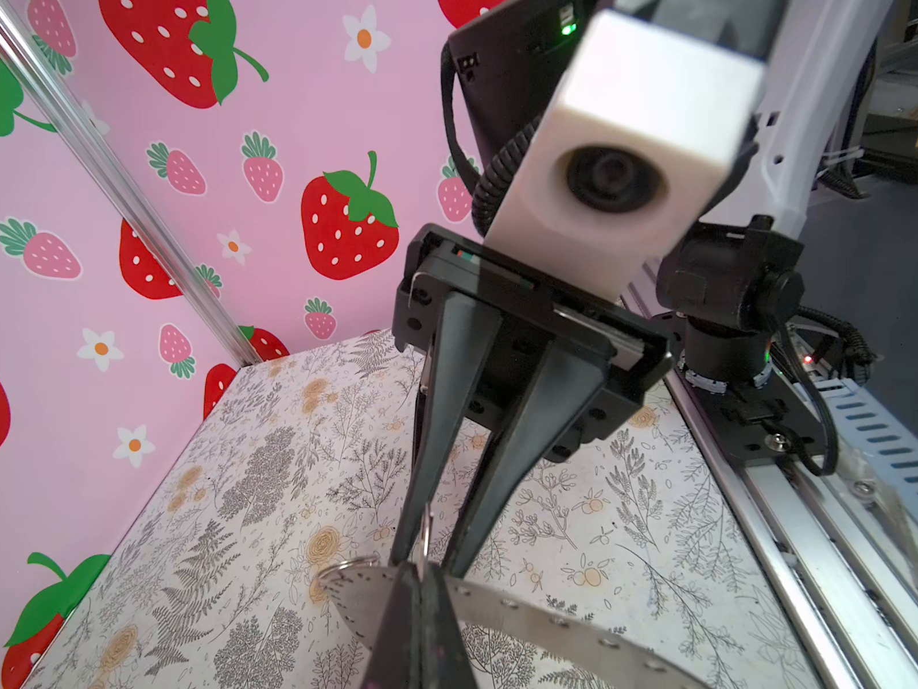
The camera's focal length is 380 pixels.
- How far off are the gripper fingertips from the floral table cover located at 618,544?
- Looks like 281mm.
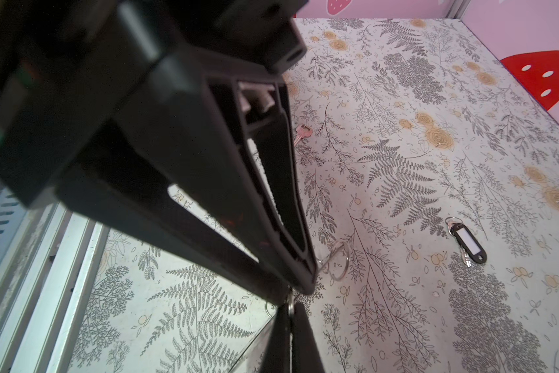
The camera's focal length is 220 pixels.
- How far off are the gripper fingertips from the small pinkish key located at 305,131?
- Looks like 289mm.
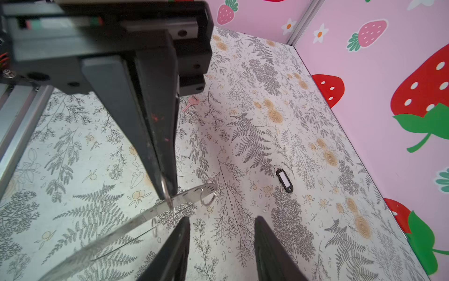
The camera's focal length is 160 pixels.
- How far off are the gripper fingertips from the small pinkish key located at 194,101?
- Looks like 304mm.
